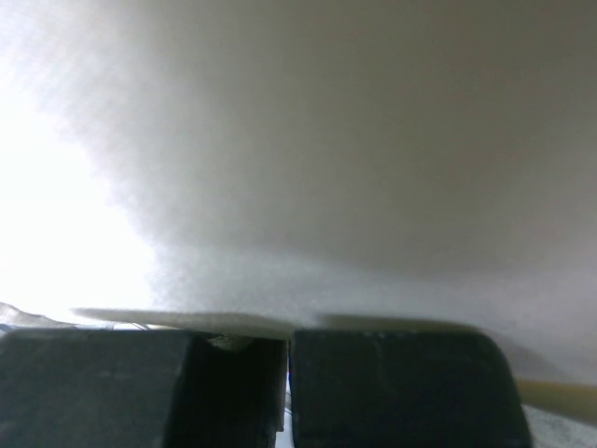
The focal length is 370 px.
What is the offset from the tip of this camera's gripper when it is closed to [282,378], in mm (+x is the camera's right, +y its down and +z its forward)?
(2, 2, -101)

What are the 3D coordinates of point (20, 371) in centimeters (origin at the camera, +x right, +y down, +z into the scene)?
(-2.5, 1.3, 3.2)

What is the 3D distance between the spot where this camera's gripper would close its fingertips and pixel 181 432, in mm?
118

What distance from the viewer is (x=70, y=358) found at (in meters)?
0.03

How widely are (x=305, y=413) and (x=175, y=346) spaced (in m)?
0.01

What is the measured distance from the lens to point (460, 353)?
0.107 feet

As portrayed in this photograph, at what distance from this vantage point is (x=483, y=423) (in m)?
0.03

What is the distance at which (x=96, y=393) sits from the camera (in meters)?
0.03

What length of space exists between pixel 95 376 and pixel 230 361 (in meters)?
0.01

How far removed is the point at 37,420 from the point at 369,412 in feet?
0.09

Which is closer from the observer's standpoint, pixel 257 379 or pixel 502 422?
pixel 502 422

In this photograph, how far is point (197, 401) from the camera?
0.116ft

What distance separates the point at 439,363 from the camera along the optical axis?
3.2 centimetres

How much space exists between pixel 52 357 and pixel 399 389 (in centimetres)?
3.1

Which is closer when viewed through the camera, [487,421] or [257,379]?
[487,421]

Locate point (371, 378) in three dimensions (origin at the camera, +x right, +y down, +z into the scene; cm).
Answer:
(0.6, 1.3, 3.1)

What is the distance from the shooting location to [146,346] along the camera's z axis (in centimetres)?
3.3

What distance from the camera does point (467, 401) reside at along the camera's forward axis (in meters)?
0.03

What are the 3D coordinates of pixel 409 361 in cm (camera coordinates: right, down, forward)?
(0.9, 1.2, 3.2)

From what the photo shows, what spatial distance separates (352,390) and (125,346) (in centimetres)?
2.1

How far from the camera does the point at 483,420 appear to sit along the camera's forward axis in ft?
0.10

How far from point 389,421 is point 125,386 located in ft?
0.07
